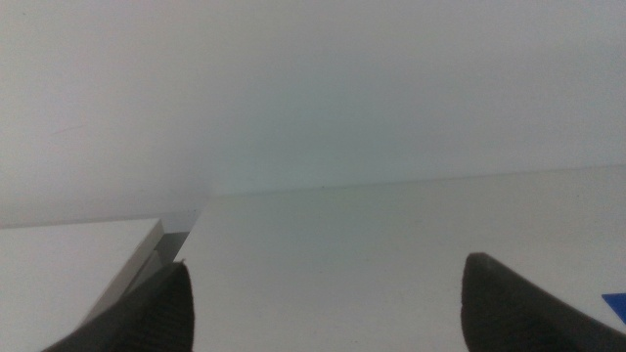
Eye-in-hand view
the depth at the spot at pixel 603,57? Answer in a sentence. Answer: The depth at the spot at pixel 603,57 is 22.8 in.
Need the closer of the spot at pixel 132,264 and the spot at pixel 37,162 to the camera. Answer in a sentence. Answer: Between the spot at pixel 132,264 and the spot at pixel 37,162, the one more in the foreground is the spot at pixel 132,264.
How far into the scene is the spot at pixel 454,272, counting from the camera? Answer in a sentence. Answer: From the lens, the spot at pixel 454,272 is about 17.5 in away.
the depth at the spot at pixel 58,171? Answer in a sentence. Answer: By my estimate, the spot at pixel 58,171 is 26.4 in from the camera.
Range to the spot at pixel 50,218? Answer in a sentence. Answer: The z-distance from the camera to the spot at pixel 50,218 is 27.8 in.
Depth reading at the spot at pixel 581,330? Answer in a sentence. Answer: From the lens, the spot at pixel 581,330 is about 3.1 in away.
